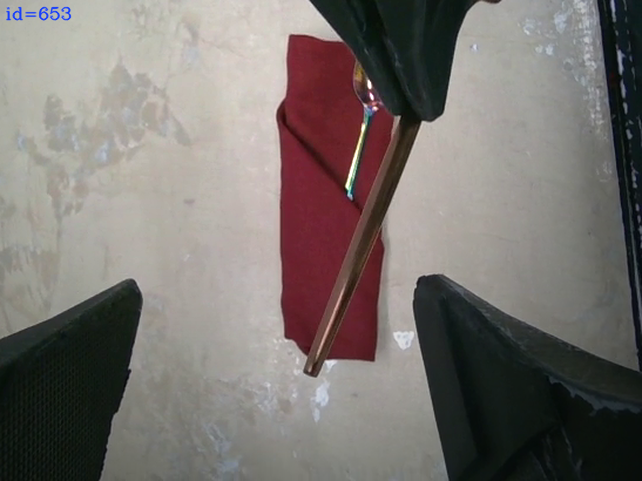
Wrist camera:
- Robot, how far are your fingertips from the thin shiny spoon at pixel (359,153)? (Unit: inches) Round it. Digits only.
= 11
